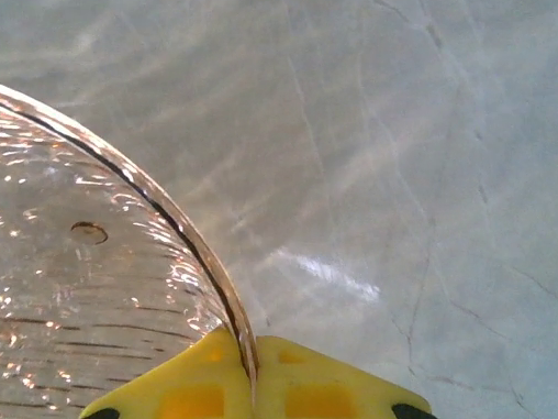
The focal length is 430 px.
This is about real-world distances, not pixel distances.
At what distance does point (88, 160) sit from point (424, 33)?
69 mm

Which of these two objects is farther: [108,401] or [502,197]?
[502,197]

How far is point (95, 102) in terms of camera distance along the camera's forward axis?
0.269 ft

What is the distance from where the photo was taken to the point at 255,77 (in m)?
0.082

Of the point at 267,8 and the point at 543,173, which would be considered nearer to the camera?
the point at 267,8

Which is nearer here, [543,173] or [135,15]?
[135,15]

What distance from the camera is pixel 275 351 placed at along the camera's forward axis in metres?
0.083

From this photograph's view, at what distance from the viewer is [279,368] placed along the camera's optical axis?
0.076 m

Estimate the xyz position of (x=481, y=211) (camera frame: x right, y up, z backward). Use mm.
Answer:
(47, 0, -102)

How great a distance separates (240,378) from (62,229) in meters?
0.052

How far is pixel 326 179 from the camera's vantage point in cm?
9.5

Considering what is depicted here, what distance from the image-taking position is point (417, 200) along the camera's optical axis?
0.327 ft

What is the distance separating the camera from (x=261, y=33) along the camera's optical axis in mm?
78

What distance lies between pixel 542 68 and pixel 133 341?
0.111 meters

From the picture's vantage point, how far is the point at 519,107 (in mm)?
89

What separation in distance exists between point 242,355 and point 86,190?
1.81 inches

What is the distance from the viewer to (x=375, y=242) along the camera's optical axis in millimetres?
105

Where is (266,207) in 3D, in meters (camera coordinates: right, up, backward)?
(-0.003, 0.001, -0.098)

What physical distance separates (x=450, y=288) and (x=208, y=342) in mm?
65

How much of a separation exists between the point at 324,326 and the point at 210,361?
4.8 centimetres

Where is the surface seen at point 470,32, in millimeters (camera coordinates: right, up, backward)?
(35, 33, -81)
